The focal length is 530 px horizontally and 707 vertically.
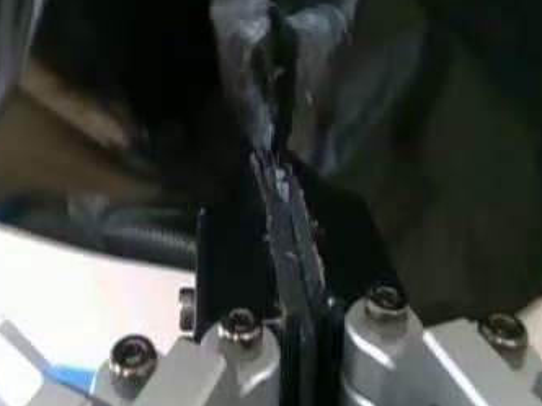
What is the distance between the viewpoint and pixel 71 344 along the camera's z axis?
62.7 cm

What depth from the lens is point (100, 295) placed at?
55.6cm

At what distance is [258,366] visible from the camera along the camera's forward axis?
0.088 metres

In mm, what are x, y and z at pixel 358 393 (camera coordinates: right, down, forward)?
(15, 25, 94)

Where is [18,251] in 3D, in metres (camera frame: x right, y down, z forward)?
(-0.280, 0.041, 0.562)

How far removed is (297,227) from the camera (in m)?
0.118

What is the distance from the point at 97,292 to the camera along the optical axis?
0.554 metres

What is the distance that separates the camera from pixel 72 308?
1.921ft

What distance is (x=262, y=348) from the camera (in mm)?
91

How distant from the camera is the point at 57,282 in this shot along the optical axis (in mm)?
565

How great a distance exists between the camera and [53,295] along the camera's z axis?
584 mm
